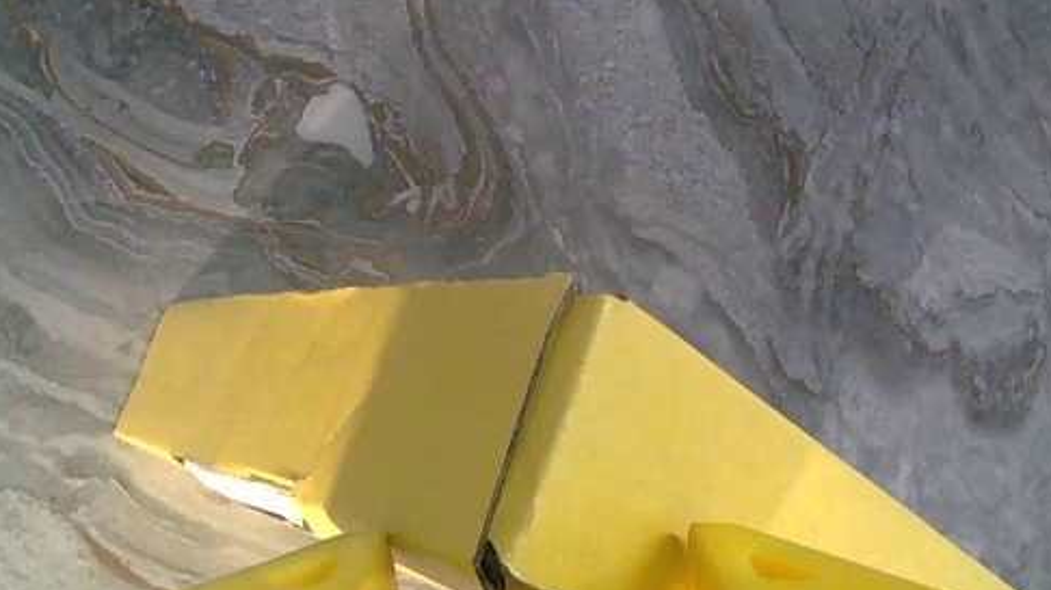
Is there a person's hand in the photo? No, none is visible.
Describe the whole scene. A yellow cardboard box or folded piece of card lies on a swirling grey stone-look surface, with part of it in brighter light. Two yellow gripper fingers reach in from the bottom edge of the photo.
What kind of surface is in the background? It is a grey, marble-like surface with wavy brown and white veins.
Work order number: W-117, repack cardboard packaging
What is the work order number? The work order number is W-117.
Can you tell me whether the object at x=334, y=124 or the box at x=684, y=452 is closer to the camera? the box
